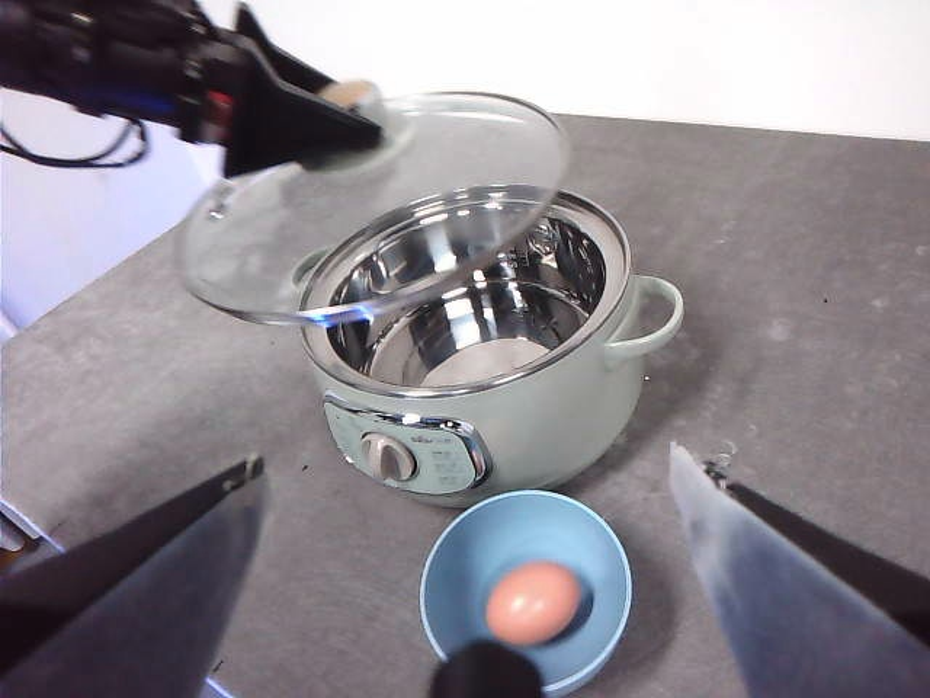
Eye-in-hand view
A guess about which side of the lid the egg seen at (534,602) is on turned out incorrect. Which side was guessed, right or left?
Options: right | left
left
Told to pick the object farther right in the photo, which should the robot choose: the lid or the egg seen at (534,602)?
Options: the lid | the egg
the egg
